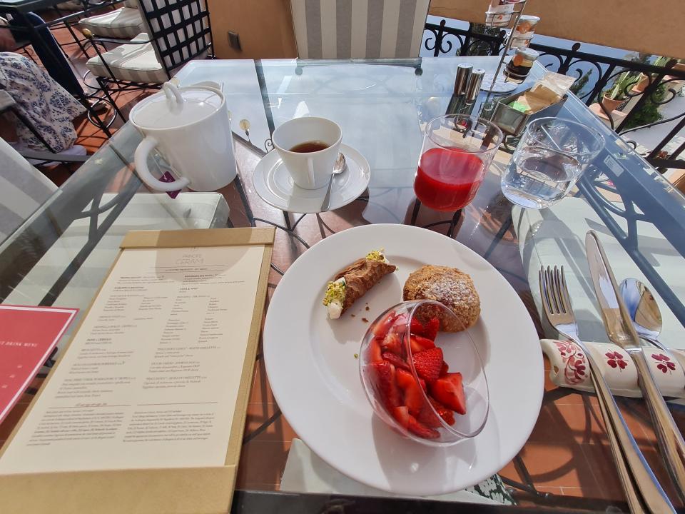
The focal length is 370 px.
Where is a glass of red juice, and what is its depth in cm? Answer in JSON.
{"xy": [454, 160], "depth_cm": 41.4}
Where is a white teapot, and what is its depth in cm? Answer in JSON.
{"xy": [185, 138], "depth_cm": 37.9}
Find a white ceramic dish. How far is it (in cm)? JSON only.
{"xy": [336, 377], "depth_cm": 31.4}
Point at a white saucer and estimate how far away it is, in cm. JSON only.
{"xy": [310, 199], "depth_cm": 42.1}
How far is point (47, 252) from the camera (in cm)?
42.6
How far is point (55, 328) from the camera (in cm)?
34.4
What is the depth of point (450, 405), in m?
0.276
